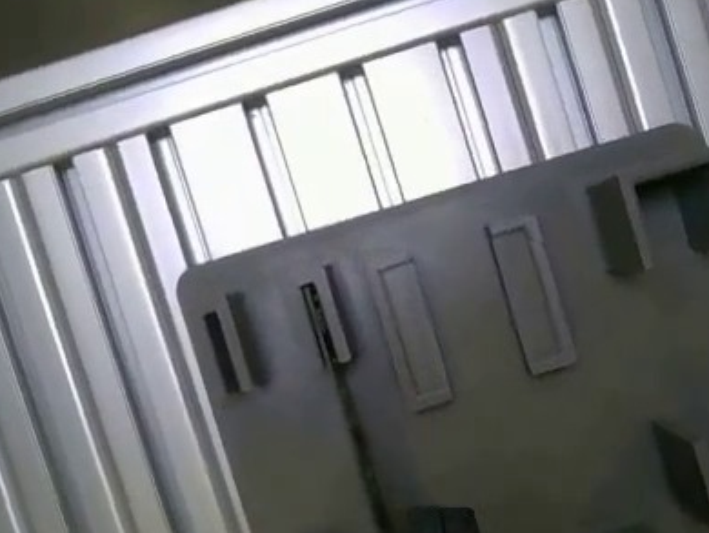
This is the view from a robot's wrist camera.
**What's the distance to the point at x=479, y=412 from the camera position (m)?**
0.268 metres

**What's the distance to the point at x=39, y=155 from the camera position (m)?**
0.289 metres

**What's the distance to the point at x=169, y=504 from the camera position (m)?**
0.283 metres

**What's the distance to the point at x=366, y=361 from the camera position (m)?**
0.271 metres

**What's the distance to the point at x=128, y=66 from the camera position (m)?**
0.287 metres

